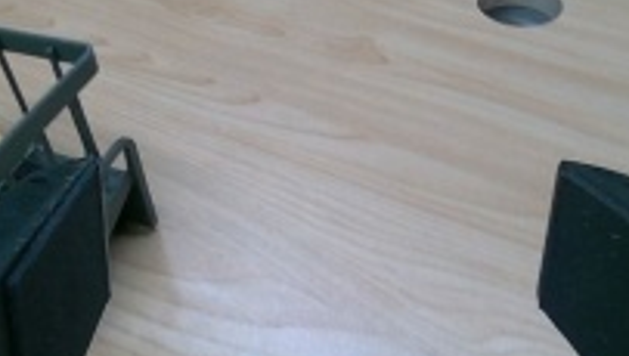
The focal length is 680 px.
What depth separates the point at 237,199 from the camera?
1.051ft

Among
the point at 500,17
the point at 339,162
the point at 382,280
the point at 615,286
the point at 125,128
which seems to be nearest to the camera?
the point at 615,286

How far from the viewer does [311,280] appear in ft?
0.941

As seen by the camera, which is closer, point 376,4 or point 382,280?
point 382,280

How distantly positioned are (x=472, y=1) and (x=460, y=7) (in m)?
0.011

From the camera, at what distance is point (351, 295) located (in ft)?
0.919

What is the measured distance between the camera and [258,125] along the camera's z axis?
1.167ft

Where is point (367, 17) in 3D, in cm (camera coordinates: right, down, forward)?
(3.2, -10.0, 42.1)

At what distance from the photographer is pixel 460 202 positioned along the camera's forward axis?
313 mm

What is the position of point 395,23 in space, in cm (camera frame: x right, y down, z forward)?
(4.9, -9.5, 41.6)

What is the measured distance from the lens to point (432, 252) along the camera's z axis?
294 millimetres

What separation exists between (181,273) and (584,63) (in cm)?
24.8

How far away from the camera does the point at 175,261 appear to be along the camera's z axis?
296mm

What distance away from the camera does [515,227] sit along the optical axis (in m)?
0.302

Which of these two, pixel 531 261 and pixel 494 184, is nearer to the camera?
pixel 531 261

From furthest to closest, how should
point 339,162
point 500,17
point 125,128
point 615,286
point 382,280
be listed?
point 500,17 > point 125,128 > point 339,162 > point 382,280 > point 615,286

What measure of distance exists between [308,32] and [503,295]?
0.209 m

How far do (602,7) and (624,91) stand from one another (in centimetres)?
8.0

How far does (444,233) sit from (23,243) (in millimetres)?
246

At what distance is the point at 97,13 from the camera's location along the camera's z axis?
44.2 centimetres

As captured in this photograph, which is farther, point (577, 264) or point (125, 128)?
point (125, 128)

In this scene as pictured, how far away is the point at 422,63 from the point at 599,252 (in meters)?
0.310

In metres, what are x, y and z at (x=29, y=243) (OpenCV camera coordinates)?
(-0.032, 0.007, 0.073)
